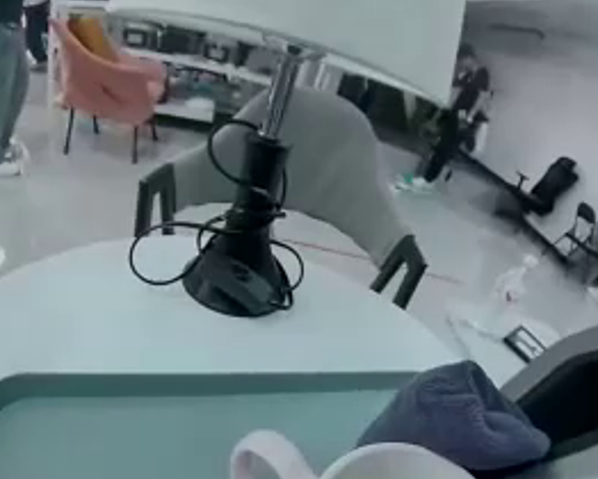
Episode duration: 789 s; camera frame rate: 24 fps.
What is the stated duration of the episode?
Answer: 789 s
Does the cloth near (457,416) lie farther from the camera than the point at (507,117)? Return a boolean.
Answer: false
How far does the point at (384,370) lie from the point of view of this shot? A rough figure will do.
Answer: The estimated depth of the point at (384,370) from the camera is 25 centimetres.
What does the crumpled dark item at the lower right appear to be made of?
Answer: It appears to be made of soft fabric.
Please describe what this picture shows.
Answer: The picture shows a tilted view of a white round table bearing a lamp with a black base and a coiled cable, with a pale mug and a dark cloth in the foreground, and chairs, shelving and people in the room behind.
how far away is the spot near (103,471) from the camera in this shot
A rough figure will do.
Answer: The spot near (103,471) appears at a camera distance of 14 centimetres.
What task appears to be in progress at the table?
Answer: Possibly handling items on a tabletop
